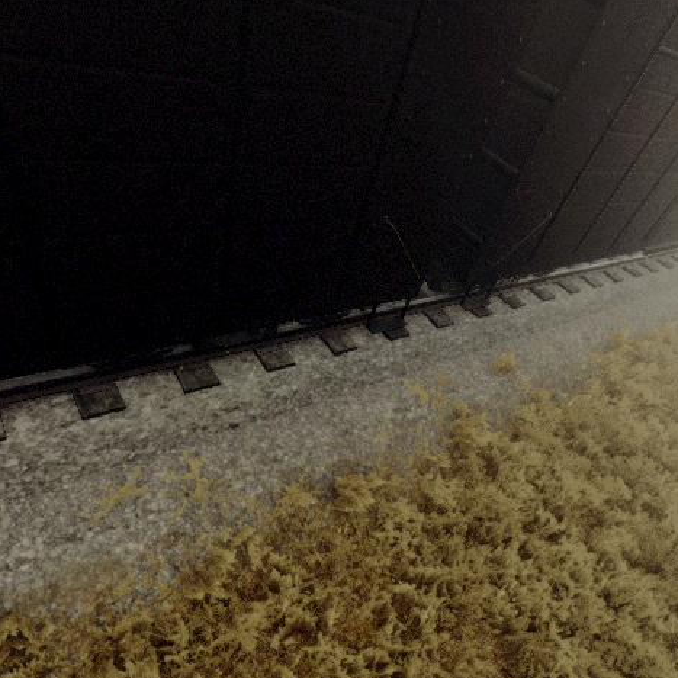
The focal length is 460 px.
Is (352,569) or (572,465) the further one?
(572,465)

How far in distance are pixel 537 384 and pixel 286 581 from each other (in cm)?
531

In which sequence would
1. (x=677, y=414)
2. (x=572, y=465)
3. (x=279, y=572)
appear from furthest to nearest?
(x=677, y=414) > (x=572, y=465) > (x=279, y=572)

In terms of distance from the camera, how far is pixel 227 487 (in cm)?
480

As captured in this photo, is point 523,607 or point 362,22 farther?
point 523,607

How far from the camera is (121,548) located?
4151 millimetres

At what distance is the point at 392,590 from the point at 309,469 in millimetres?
1575

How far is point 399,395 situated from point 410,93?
12.3 ft

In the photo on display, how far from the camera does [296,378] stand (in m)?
6.05

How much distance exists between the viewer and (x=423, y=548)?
16.8ft

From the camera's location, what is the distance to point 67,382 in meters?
5.04

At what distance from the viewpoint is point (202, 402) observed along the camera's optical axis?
5392mm

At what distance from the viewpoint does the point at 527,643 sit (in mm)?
4349

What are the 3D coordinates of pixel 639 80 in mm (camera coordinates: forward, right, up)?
(5556, 3531, 2985)

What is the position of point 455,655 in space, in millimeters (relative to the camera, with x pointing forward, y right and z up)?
(4465, 1216, -3317)

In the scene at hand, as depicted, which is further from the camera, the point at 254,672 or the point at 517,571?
the point at 517,571

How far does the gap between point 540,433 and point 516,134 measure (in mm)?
3991

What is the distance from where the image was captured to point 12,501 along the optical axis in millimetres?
4233

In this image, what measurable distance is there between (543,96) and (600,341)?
5.58m

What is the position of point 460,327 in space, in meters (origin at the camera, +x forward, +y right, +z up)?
(7.89, 2.11, 0.16)

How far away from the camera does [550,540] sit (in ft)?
19.0

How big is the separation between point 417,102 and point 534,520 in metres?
5.19

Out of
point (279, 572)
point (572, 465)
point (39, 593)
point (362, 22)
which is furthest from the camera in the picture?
point (572, 465)
